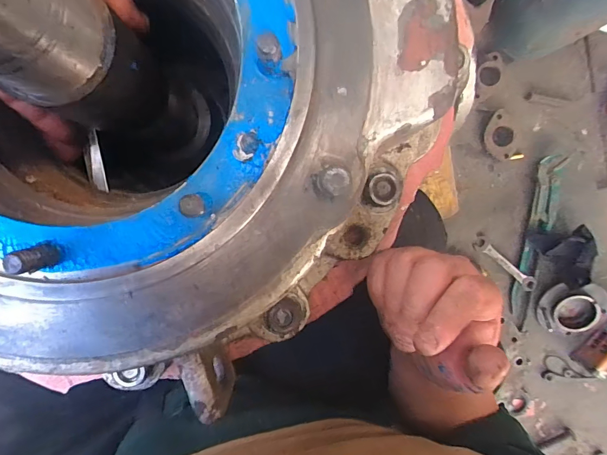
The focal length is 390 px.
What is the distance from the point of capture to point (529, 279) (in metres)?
0.929

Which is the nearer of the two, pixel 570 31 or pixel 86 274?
pixel 86 274

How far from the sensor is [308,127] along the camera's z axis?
0.218 m

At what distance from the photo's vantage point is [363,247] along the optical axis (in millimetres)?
299

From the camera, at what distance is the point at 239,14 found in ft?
0.696

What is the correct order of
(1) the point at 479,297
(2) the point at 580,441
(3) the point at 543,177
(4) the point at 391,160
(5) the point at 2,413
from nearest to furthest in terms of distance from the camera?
1. (1) the point at 479,297
2. (4) the point at 391,160
3. (5) the point at 2,413
4. (3) the point at 543,177
5. (2) the point at 580,441

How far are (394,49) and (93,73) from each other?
16.1 cm

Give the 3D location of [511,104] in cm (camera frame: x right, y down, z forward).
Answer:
(48.9, -28.8, 91.5)

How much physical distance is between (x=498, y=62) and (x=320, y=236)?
32.69 inches

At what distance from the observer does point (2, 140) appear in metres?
0.284

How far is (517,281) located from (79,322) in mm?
962

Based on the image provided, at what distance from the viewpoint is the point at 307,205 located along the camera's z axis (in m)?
0.221

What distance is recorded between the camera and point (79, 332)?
0.722ft

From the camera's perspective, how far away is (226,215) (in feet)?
0.712

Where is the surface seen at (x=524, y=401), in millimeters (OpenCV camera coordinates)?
(556, 437, 980)

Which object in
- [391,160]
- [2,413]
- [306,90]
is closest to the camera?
[306,90]

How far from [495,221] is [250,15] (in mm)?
837

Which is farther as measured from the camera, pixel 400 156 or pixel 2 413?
pixel 2 413

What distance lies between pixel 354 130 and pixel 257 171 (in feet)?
0.195

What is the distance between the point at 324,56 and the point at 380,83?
3.5cm

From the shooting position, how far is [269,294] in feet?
0.744

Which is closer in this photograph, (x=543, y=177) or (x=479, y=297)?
(x=479, y=297)

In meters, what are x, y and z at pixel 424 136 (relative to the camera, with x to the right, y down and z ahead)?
(0.094, -0.070, 0.302)
